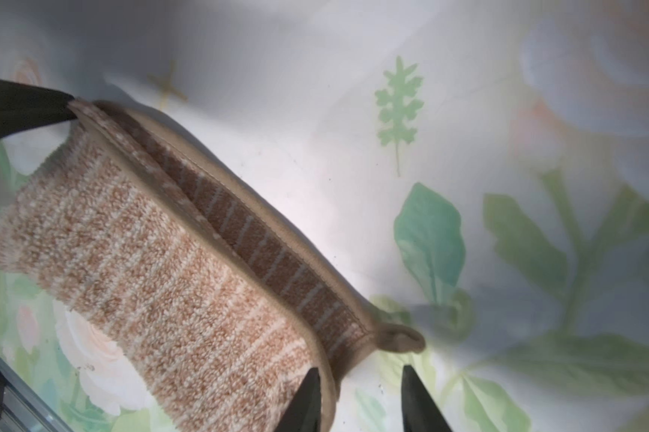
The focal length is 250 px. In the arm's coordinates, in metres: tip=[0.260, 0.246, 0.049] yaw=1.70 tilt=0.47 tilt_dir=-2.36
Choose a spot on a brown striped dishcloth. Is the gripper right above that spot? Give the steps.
Brown striped dishcloth: pixel (131, 227)
Where the gripper would land: (376, 330)
Gap right in the image: about -0.145 m
Gap up in the image: about 0.047 m
Image right, in the arm's axes = (cos(yaw), sin(yaw)) = (cos(1.70), sin(1.70)) = (-0.129, 0.992)
Image up, in the arm's axes = (-sin(yaw), cos(yaw)) = (-0.992, -0.129)
Move = gap right * image right + gap up * image up = -0.145 * (-0.129, 0.992) + 0.047 * (-0.992, -0.129) = (-0.028, -0.150) m
Goal = tip + move = (0.260, 0.246) + (-0.028, -0.150) = (0.232, 0.096) m
Distance to move = sqrt((-0.028)^2 + (-0.150)^2) = 0.153 m
Lined up (within 0.02 m)? 0.153 >= 0.02, so no
